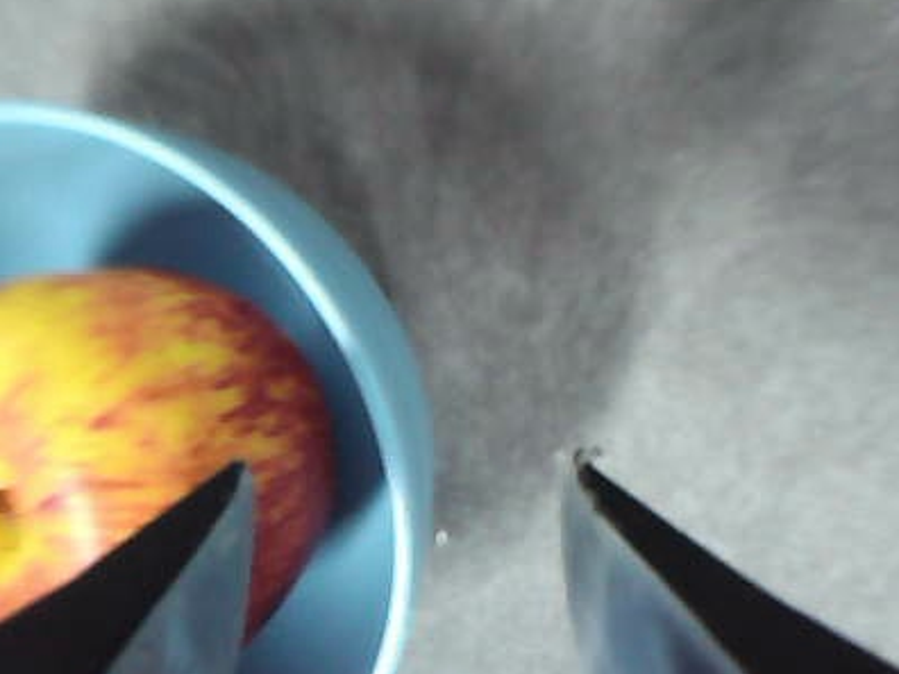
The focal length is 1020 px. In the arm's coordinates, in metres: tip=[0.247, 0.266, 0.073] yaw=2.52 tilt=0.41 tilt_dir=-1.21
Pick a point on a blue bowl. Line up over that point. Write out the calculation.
Blue bowl: pixel (377, 346)
Spot straight below the gripper: (429, 472)
Gap right in the image ≈ -0.012 m
Gap up in the image ≈ 0.015 m
Image right, in the arm's axes = (cos(yaw), sin(yaw)) = (cos(2.52), sin(2.52)) = (-0.813, 0.582)
Image up, in the arm's axes = (-sin(yaw), cos(yaw)) = (-0.582, -0.813)
Move = gap right × image right + gap up × image up = -0.012 × (-0.813, 0.582) + 0.015 × (-0.582, -0.813) = (0.001, -0.019) m
Goal = tip + move = (0.247, 0.266) + (0.001, -0.019) = (0.248, 0.247) m
Distance to move = √(0.001² + (-0.019)²) = 0.019 m
Lined up before the move (within 0.02 m)? 0.019 < 0.02, so yes
